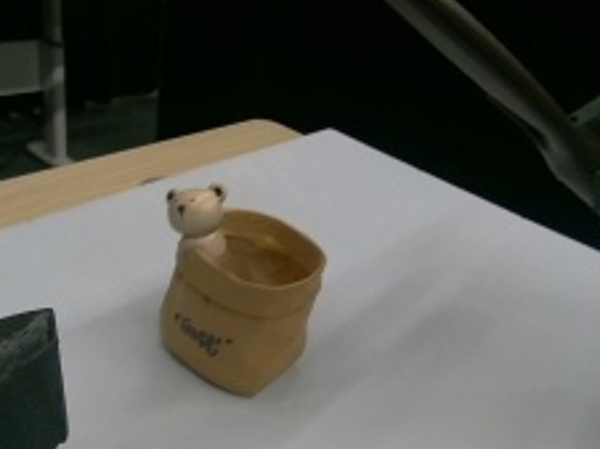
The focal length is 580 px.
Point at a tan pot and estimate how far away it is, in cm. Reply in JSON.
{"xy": [240, 298], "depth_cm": 28.4}
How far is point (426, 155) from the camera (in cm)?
149.2
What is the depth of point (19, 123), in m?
2.065
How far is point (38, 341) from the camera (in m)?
0.082
